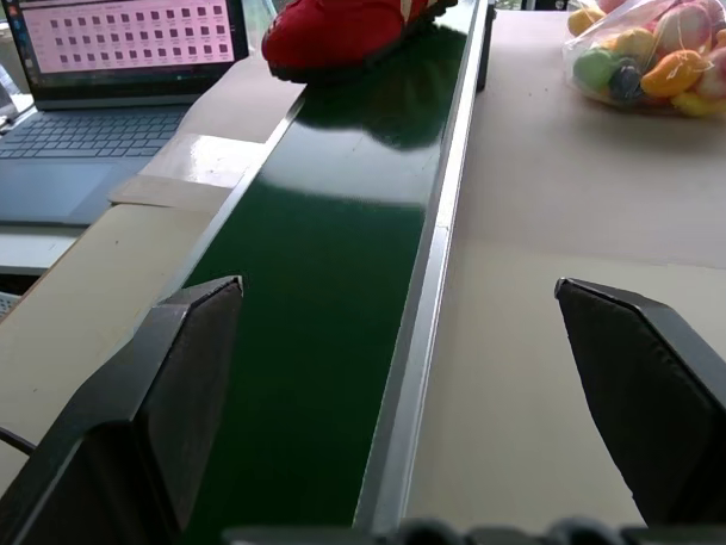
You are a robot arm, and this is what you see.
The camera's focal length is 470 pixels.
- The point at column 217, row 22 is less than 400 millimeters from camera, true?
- no
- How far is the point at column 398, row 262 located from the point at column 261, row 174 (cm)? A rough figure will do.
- About 9 centimeters, straight-line.
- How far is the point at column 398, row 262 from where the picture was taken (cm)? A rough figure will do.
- Maybe 16 centimeters.
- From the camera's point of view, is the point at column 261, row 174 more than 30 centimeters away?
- no
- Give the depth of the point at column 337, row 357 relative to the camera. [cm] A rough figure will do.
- Approximately 14 centimeters.
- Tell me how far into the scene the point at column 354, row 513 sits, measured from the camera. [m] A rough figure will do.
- Its depth is about 0.11 meters.
